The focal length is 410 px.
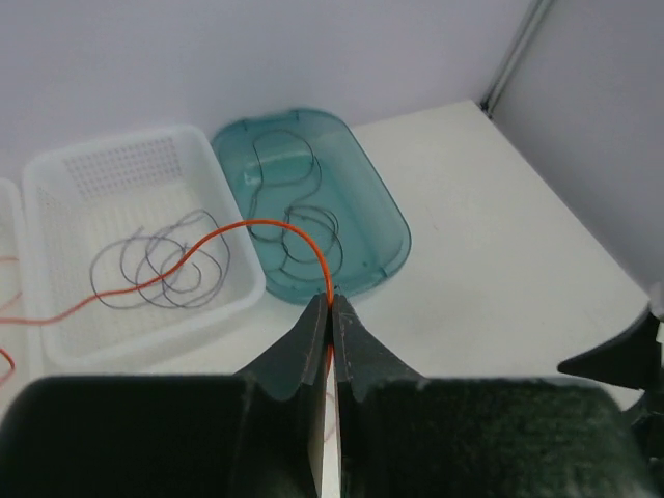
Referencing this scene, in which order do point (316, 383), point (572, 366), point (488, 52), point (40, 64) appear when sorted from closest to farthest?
point (316, 383)
point (572, 366)
point (40, 64)
point (488, 52)

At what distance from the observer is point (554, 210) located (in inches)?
31.98

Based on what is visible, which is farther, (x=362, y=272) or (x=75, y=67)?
(x=362, y=272)

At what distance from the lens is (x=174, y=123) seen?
665mm

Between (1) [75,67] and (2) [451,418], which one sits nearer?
(2) [451,418]

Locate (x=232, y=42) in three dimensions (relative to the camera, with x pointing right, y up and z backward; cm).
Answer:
(-15.0, 31.4, -59.5)

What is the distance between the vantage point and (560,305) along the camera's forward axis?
0.697 metres

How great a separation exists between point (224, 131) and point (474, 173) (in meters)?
0.501

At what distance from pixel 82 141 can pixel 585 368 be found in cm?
73.9

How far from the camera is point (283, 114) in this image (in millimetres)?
743

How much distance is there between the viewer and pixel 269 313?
0.626 metres

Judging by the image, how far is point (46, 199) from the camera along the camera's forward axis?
58.9cm

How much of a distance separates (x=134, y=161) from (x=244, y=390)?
2.390 feet

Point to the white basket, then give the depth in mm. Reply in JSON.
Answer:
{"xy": [62, 187], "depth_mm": 630}

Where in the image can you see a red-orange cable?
(254,222)

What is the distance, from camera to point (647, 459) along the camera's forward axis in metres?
0.307

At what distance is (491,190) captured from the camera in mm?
821

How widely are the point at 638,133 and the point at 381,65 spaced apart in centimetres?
47.8

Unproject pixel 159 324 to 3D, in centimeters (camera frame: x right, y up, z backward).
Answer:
(-25.5, -10.0, -58.9)
